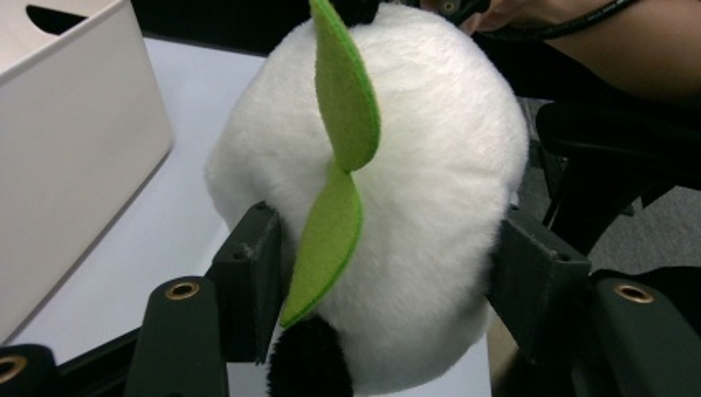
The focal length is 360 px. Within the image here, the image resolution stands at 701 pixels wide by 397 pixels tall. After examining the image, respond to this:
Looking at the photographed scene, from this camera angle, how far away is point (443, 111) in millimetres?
88

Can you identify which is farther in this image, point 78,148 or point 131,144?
point 131,144

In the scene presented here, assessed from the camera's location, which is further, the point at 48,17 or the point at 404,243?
the point at 48,17

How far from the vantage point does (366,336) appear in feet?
0.287

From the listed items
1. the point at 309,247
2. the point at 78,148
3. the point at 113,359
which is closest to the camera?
the point at 113,359

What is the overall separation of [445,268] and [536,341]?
0.024m

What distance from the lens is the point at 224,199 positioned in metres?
0.117

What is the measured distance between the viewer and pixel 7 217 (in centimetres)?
20.7

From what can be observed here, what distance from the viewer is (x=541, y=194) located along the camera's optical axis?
133.6cm

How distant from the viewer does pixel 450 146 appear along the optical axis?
8.7cm

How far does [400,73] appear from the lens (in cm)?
9.1

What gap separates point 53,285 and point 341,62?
29.7cm

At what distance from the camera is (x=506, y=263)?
0.086 m

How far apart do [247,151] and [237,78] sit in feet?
1.270

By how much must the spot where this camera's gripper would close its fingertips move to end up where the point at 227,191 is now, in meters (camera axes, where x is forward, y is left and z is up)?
(0.001, 0.049, 0.010)

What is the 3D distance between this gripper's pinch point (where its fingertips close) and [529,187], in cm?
140.6

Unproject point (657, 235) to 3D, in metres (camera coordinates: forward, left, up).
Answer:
(1.255, -1.081, -0.131)

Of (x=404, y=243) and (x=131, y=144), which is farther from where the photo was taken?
(x=131, y=144)

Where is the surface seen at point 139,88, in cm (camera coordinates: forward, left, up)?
(28.7, 17.0, 8.9)

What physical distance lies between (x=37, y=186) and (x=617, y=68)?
47.9cm

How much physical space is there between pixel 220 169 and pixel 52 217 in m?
0.203

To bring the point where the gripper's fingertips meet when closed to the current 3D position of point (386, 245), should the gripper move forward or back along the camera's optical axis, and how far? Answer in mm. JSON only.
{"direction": "back", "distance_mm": 28}

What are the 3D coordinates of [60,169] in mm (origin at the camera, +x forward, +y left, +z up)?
(233, 190, 19)

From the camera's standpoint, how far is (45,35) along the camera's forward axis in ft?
1.054

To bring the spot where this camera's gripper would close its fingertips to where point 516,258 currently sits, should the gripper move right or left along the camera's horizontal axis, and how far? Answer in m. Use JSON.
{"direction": "right", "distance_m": 0.028}

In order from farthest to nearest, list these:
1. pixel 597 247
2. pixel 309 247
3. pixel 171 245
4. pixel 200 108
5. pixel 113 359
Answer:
pixel 597 247 > pixel 200 108 > pixel 171 245 > pixel 309 247 > pixel 113 359

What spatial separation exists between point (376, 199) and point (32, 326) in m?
0.288
